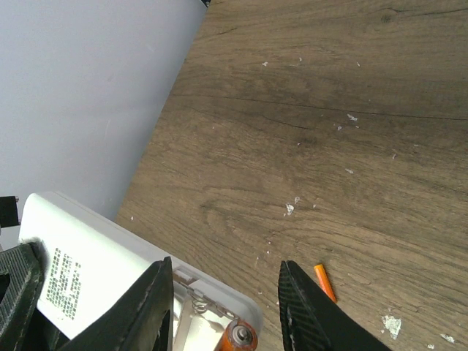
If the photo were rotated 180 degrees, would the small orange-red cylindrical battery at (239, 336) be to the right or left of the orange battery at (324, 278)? Right.
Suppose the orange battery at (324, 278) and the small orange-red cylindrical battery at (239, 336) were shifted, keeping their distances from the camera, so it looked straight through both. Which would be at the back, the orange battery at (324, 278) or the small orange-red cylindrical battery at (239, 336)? The orange battery.
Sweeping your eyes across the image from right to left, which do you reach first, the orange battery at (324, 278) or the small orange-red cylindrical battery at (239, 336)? The orange battery.
